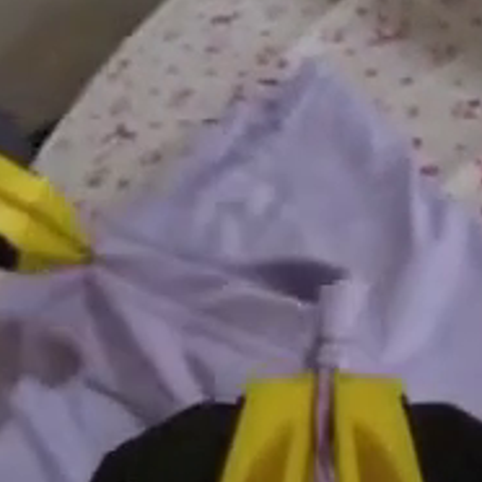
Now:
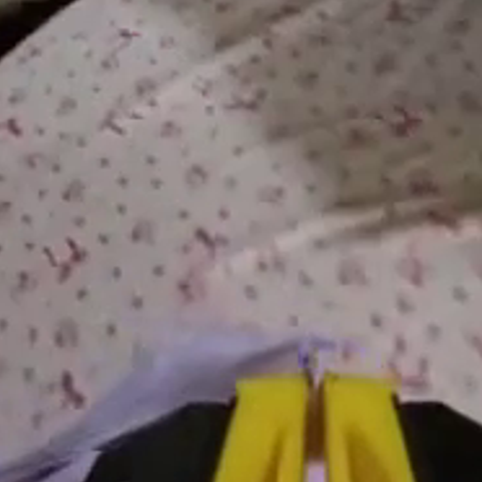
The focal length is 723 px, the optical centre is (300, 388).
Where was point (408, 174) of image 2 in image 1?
out of view
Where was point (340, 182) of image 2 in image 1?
out of view
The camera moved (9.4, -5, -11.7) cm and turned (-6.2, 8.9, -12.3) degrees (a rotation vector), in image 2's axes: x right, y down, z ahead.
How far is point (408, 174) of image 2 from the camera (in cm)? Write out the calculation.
Match in image 1: out of view, so can't triangulate
Depth ≈ 50.8 cm
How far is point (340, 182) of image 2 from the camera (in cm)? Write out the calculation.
Match in image 1: out of view, so can't triangulate
Depth ≈ 51.4 cm
